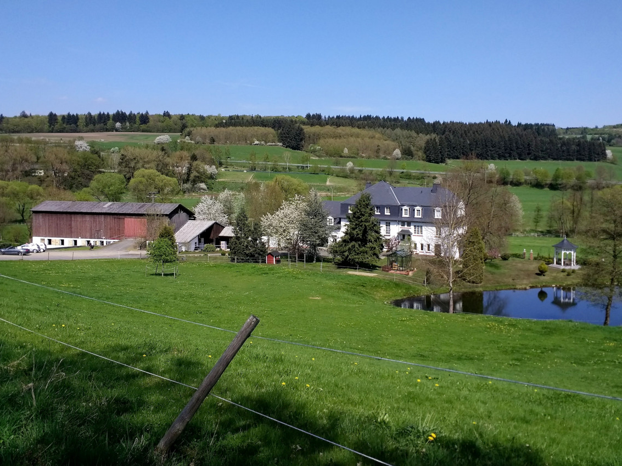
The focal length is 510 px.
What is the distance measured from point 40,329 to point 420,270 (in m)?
45.4

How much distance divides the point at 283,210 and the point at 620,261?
36.0 metres

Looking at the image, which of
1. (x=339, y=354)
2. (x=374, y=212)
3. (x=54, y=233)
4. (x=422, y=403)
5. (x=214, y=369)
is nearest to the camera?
(x=214, y=369)

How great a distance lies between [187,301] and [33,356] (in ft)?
67.7

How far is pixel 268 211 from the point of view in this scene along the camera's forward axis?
223 ft

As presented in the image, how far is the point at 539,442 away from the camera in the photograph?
6516 millimetres

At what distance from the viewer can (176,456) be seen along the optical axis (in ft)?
16.7

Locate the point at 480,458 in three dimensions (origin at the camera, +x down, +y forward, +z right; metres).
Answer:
(2.55, 5.77, 1.91)

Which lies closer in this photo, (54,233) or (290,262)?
(290,262)

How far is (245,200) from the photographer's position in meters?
78.6

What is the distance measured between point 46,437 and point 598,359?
20713 millimetres

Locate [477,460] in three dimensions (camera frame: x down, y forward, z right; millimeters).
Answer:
(2504, 5614, 1826)

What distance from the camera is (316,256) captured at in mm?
58653

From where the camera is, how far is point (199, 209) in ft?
254

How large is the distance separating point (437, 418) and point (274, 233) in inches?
2122

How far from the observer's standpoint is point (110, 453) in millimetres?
4953

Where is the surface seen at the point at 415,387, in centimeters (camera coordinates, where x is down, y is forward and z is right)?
(292, 966, 198)

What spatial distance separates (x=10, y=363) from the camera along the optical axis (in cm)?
731

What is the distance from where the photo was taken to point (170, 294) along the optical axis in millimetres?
29707

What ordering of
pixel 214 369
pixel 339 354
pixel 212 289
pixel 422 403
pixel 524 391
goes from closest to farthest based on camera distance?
pixel 214 369 → pixel 422 403 → pixel 524 391 → pixel 339 354 → pixel 212 289

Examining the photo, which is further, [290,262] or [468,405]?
[290,262]

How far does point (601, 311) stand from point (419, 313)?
21080mm
